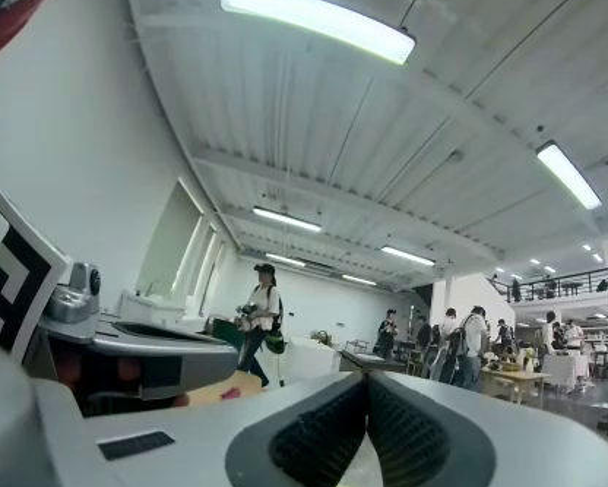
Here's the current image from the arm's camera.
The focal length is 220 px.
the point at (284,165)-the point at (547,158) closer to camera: The point at (547,158)
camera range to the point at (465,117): 1.48 m
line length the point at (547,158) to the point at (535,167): 0.48 m
